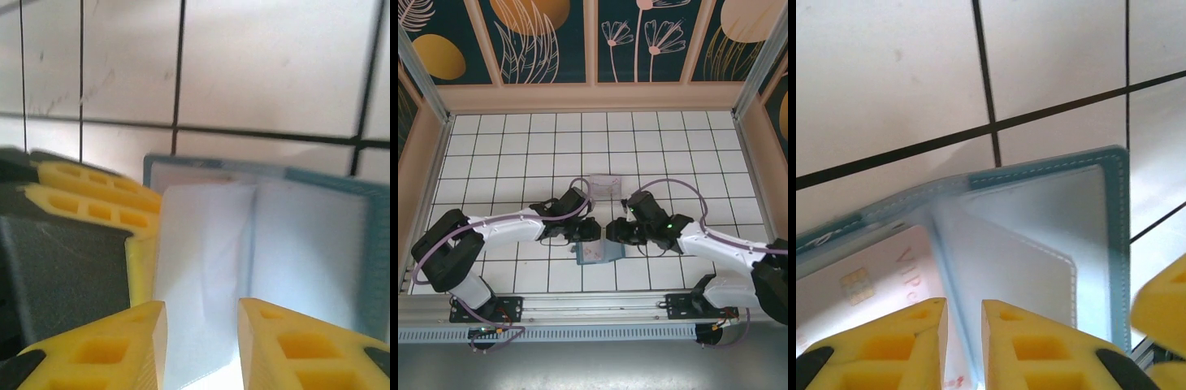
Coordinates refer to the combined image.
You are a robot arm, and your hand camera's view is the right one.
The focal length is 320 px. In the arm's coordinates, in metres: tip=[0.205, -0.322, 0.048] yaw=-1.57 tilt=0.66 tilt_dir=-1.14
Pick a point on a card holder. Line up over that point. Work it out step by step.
Card holder: at (1043, 236)
Going straight down, the gripper lands at: (912, 272)
Error right in the picture ≈ 0.068 m
Error up in the picture ≈ 0.002 m
Picture right, in the arm's axes = (cos(yaw), sin(yaw)) = (cos(-1.57), sin(-1.57)) = (0.001, -1.000)
Picture up, in the arm's axes = (-sin(yaw), cos(yaw)) = (1.000, 0.001)
Move = error right * picture right + error up * picture up = 0.068 * (0.001, -1.000) + 0.002 * (1.000, 0.001) = (0.002, -0.068) m
Target = tip + move = (0.205, -0.322) + (0.002, -0.068) = (0.207, -0.390) m
Distance to move = sqrt(0.002^2 + (-0.068)^2) = 0.068 m
Lined up to begin with (within 0.02 m)? 0.068 >= 0.02, so no
